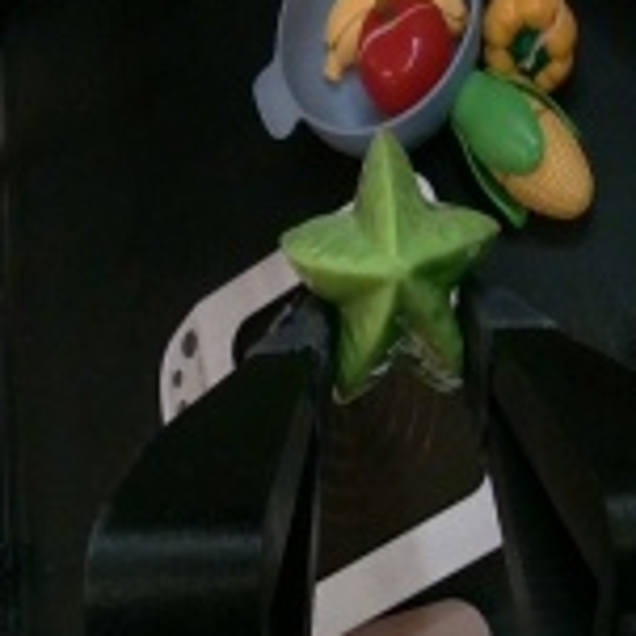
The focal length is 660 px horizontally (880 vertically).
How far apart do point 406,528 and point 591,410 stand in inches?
9.06

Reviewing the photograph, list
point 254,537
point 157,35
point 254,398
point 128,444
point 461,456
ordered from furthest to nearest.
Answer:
point 157,35
point 128,444
point 461,456
point 254,398
point 254,537

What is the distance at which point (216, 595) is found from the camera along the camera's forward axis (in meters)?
0.074

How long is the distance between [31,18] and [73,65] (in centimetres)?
8.5

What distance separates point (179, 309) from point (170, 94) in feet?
0.441

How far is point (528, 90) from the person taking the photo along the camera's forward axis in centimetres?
33.7

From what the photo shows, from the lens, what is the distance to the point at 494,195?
343 mm

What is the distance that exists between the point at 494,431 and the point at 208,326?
28.6 centimetres

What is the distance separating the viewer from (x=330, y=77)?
40.2 centimetres

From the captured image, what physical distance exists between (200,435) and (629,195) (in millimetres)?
300

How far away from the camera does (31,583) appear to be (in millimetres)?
424

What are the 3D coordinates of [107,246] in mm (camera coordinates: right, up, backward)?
(-147, 39, -473)

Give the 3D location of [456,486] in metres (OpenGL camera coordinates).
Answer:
(0.064, -0.057, -0.305)

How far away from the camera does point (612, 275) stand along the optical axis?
322 millimetres

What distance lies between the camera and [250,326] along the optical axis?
1.258 ft

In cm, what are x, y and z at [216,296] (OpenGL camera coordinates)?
(-5.9, 1.0, -39.5)

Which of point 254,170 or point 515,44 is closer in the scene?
point 515,44

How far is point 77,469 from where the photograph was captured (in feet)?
1.413

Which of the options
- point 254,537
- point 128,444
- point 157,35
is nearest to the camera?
point 254,537

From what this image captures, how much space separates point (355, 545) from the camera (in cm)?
31.7

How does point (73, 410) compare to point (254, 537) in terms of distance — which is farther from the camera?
point (73, 410)

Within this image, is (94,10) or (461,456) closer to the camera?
(461,456)
